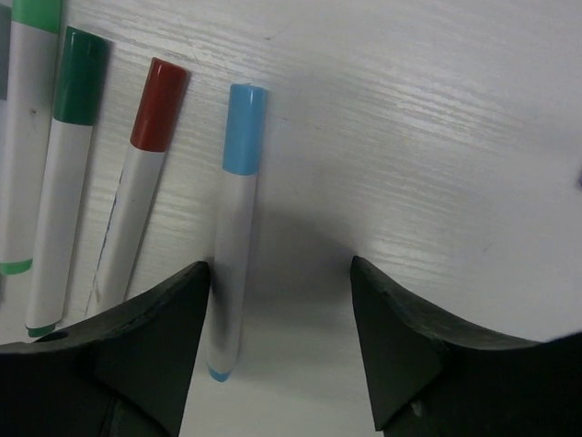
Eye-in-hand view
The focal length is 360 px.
Say the depth of the surface at (63, 67). (Unit: inches)
Roughly 4.7 inches.
Say the depth of the surface at (207, 116). (Unit: inches)
Roughly 5.1 inches.
Say the depth of the surface at (419, 19). (Unit: inches)
Roughly 4.8 inches.
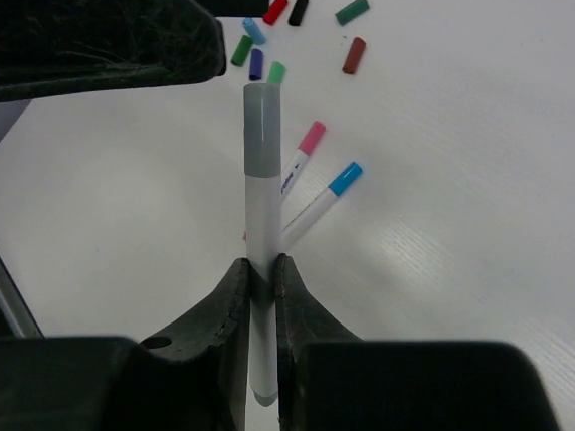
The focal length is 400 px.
Say the depth of the surface at (254, 234). (Unit: inches)
Roughly 5.4 inches.
Say the depth of the surface at (264, 261). (Unit: inches)
Roughly 5.4 inches.
Say the depth of the surface at (441, 222). (Unit: inches)
Roughly 11.7 inches.
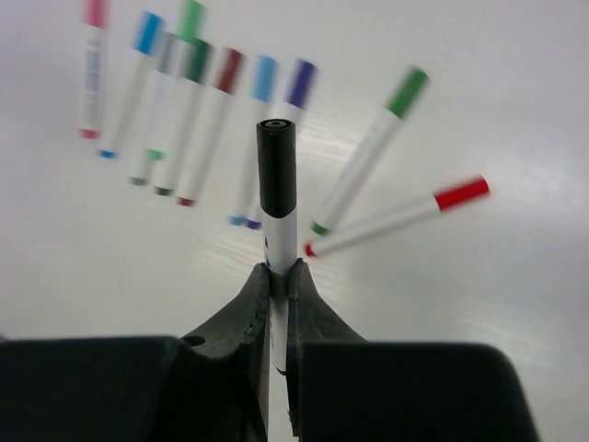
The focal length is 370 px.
Say the depth of the surface at (500, 318). (Unit: inches)
Roughly 8.8 inches.
Say the depth of the surface at (415, 52). (Unit: inches)
Roughly 9.1 inches.
Say the depth of the surface at (99, 163). (Unit: inches)
Roughly 12.3 inches.
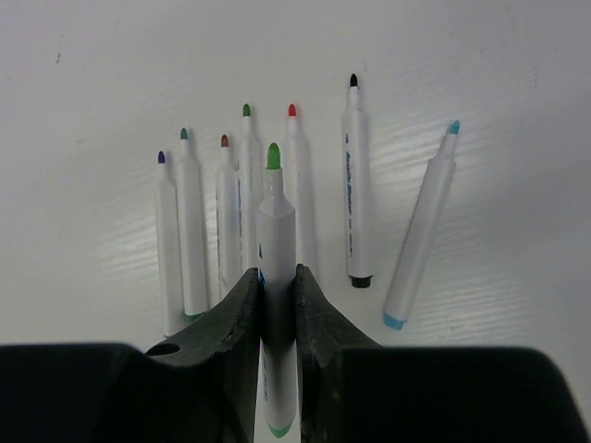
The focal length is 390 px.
Say the depth of the surface at (161, 203). (Unit: inches)
Roughly 8.6 inches.
Say the depth of the surface at (107, 170). (Unit: inches)
Roughly 8.9 inches.
Say the depth of the surface at (28, 73). (Unit: inches)
Roughly 9.0 inches.
